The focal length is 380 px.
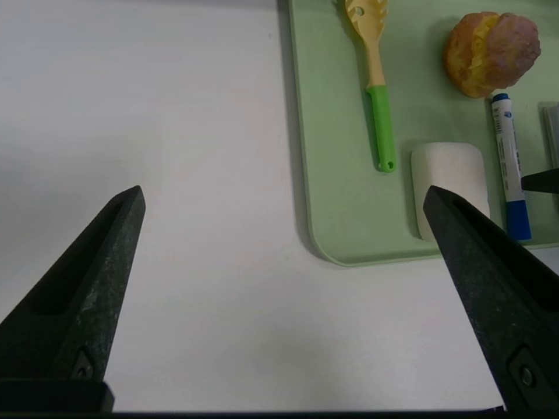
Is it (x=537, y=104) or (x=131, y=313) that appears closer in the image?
(x=131, y=313)

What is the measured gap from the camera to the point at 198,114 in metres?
0.295

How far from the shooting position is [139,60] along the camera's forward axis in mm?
284

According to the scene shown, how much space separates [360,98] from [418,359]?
0.779 ft

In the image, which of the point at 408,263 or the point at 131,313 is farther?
the point at 408,263

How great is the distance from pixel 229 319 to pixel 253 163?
12.5cm

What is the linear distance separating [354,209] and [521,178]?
157 millimetres

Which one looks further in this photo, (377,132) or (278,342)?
(377,132)

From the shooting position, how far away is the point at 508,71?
34.3 cm

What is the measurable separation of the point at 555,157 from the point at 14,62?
1.658 ft

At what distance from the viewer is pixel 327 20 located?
1.123ft

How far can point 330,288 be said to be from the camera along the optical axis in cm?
31.8

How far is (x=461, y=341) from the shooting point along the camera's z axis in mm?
357

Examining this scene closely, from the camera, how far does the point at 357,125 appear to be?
0.340 metres

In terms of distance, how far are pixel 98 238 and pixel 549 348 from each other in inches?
3.90

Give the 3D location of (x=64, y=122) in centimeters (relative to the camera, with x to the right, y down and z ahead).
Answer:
(-15.7, -6.4, 26.1)

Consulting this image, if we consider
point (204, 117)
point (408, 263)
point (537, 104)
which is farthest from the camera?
point (537, 104)

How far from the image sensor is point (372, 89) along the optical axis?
0.336m

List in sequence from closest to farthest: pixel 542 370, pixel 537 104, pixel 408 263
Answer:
1. pixel 542 370
2. pixel 408 263
3. pixel 537 104

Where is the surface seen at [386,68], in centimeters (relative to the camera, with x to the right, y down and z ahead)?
(10.0, -13.2, 35.8)

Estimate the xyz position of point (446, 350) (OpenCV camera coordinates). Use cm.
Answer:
(15.0, 12.7, 35.0)

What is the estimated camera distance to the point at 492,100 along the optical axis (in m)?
0.391

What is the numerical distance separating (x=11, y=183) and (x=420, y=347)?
0.353m
